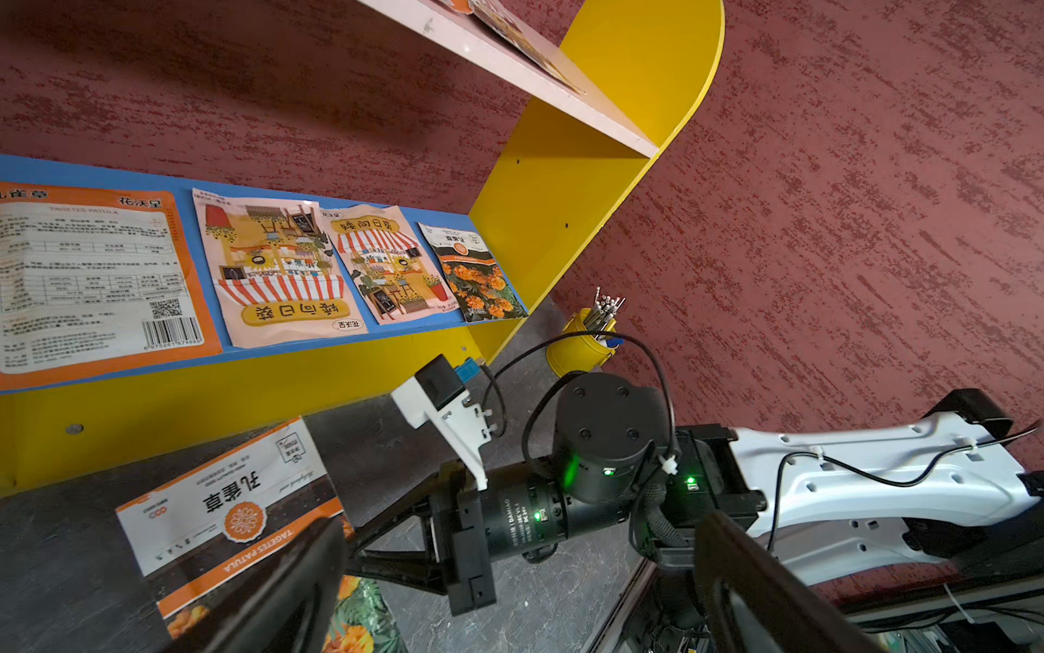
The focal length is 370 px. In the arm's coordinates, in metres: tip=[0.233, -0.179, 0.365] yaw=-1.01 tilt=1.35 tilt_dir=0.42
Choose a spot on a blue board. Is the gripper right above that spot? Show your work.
Blue board: pixel (110, 180)
Spot straight below the gripper: below the image
Error right in the image: about -0.287 m
Error up in the image: about 0.277 m
Image right, in the arm's axes = (cos(yaw), sin(yaw)) = (cos(-1.01), sin(-1.01)) = (0.532, -0.847)
Image up, in the arm's axes = (-sin(yaw), cos(yaw)) = (0.847, 0.532)
Move = error right * image right + error up * image up = -0.287 * (0.532, -0.847) + 0.277 * (0.847, 0.532) = (0.082, 0.390) m
Target = tip + move = (0.233, -0.179) + (0.082, 0.390) = (0.315, 0.211) m
Length of the move = sqrt(0.082^2 + 0.390^2) = 0.399 m
Lined up (within 0.02 m)? 0.399 >= 0.02, so no
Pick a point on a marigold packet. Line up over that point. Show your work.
Marigold packet: pixel (487, 297)
Spot straight below the gripper: below the image
Error right in the image: about 0.075 m
Error up in the image: about 0.362 m
Image right, in the arm's axes = (cos(yaw), sin(yaw)) = (cos(-1.01), sin(-1.01)) = (0.532, -0.847)
Image up, in the arm's axes = (-sin(yaw), cos(yaw)) = (0.847, 0.532)
Move = error right * image right + error up * image up = 0.075 * (0.532, -0.847) + 0.362 * (0.847, 0.532) = (0.347, 0.129) m
Target = tip + move = (0.233, -0.179) + (0.347, 0.129) = (0.580, -0.050) m
Length of the move = sqrt(0.347^2 + 0.129^2) = 0.370 m
Lined up before the move (within 0.02 m)? 0.370 >= 0.02, so no
